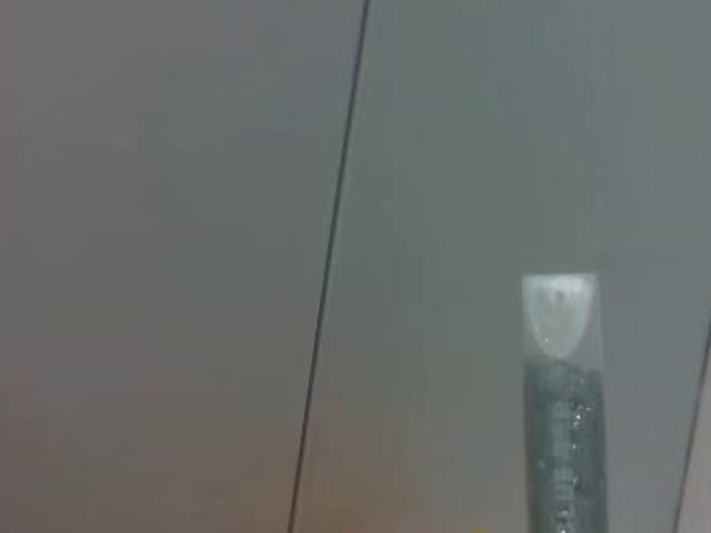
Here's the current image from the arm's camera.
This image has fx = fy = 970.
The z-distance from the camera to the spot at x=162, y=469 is 13.9 inches.
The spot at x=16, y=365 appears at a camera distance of 11.9 inches.
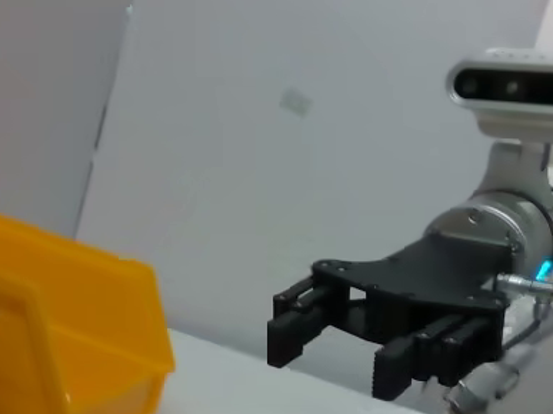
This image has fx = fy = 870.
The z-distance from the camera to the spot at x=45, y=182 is 33.2 inches.
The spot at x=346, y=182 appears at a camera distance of 35.7 inches.
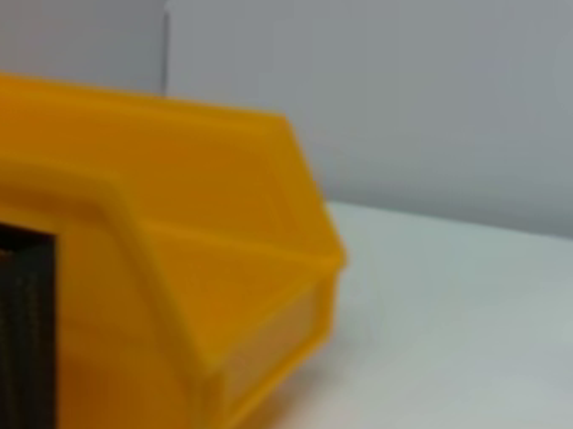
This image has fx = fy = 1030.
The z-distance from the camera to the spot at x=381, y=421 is 17.5 inches.
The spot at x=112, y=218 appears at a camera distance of 13.3 inches.
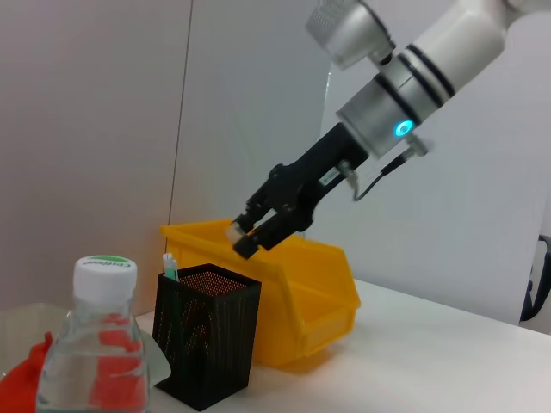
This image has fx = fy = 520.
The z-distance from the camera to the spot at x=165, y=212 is 26.4 inches.
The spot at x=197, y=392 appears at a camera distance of 18.6 inches.
